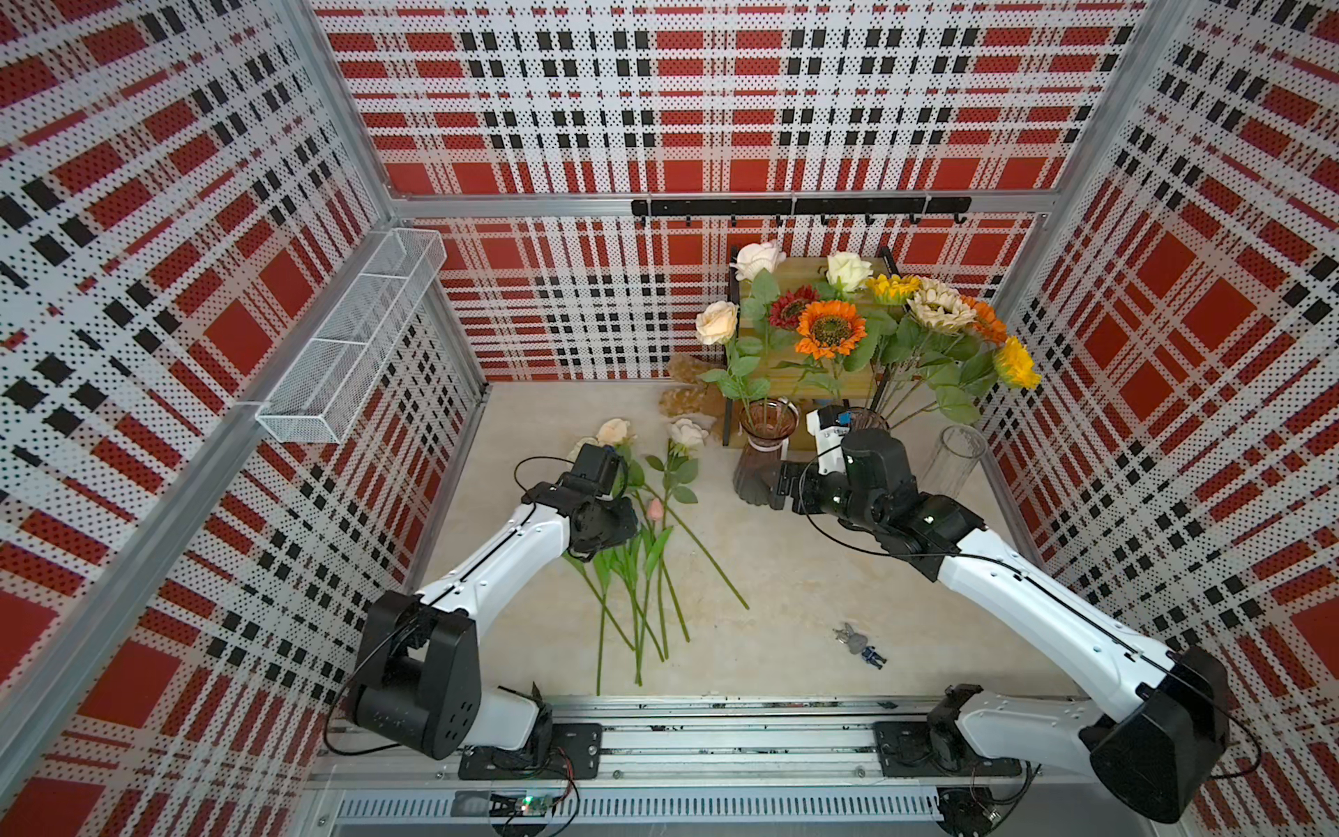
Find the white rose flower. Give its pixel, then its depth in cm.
(848, 271), 80.1 cm
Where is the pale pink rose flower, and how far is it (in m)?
(759, 261), 0.796 m
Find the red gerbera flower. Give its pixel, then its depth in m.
(784, 308), 0.790 m
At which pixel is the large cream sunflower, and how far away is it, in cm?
(936, 303), 75.6 cm
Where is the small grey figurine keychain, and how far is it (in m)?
(856, 642), 0.835 m
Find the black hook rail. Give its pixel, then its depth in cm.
(677, 207), 90.2 cm
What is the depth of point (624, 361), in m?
1.266
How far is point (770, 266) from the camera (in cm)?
80.4
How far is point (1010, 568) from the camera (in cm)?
49.3
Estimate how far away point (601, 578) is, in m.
0.923
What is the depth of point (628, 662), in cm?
83.9
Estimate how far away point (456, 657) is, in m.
0.419
